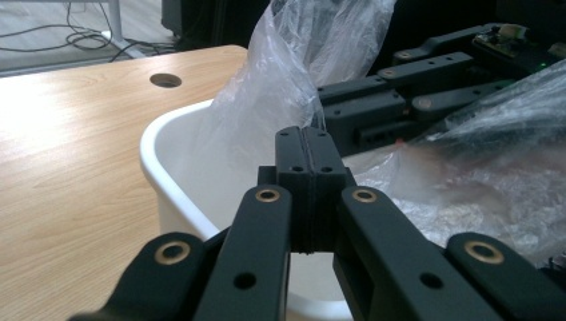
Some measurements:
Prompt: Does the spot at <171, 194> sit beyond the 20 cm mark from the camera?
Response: No.

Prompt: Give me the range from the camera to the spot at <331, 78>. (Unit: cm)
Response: Depth: 16.8 cm.

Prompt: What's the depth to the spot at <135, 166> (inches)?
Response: Looks like 12.5 in.

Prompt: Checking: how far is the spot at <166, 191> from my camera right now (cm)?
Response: Its depth is about 10.7 cm.

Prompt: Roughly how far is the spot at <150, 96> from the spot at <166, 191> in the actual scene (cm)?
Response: ~36.5 cm

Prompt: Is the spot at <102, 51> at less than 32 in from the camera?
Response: No.

